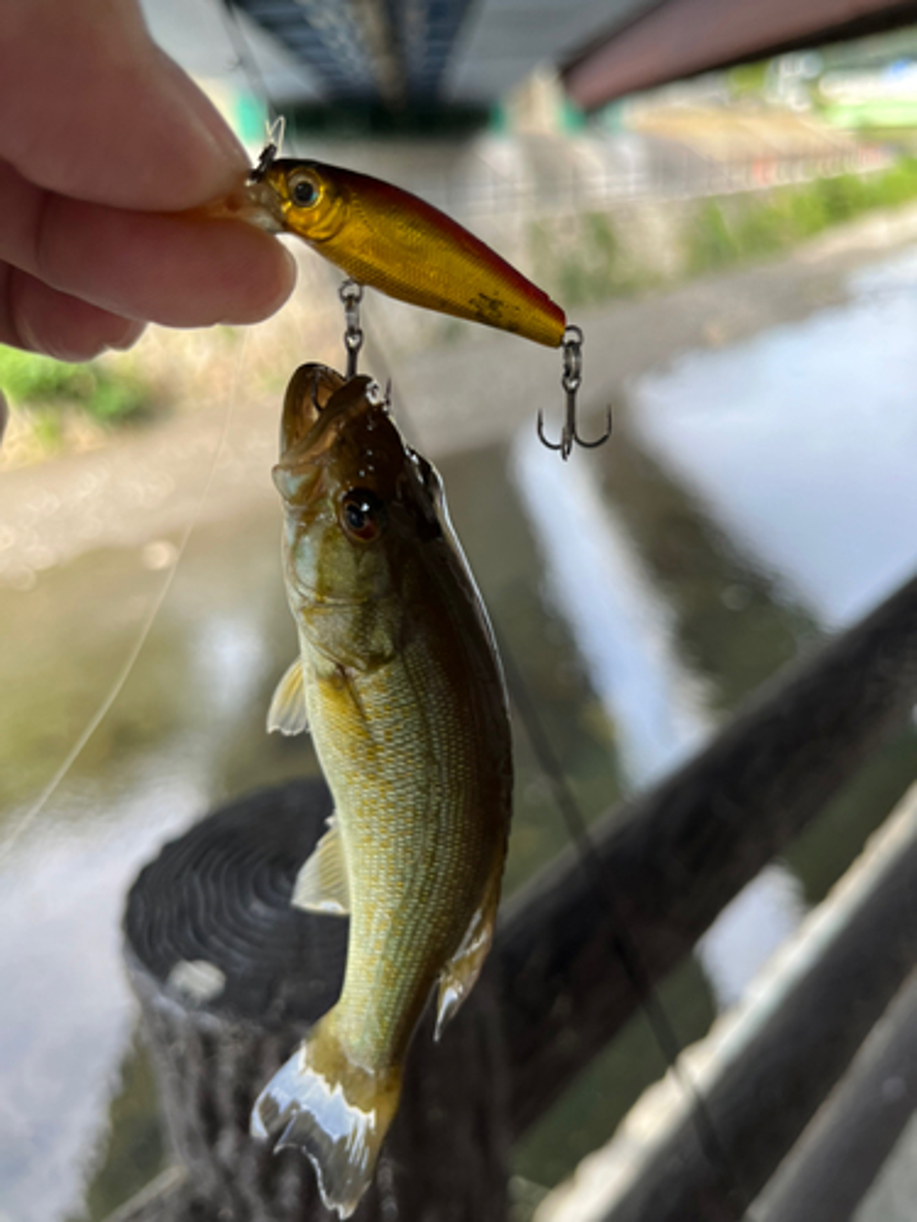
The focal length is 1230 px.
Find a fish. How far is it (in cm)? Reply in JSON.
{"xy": [385, 761], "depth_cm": 16.4}
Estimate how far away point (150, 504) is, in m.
0.246
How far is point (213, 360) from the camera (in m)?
0.231
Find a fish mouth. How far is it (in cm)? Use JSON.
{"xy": [324, 433], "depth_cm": 16.5}
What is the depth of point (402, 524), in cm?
16.9
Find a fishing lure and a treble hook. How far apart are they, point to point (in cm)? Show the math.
Fishing lure: pixel (407, 257), depth ≈ 15.1 cm
Treble hook: pixel (570, 406), depth ≈ 15.9 cm
Difference across the image ≈ 2.7 cm
Depth difference = 15.9 − 15.1 = 0.8 cm
Total distance = √(difference across the image² + depth difference²) = √(2.7² + 0.8²) = 2.8 cm
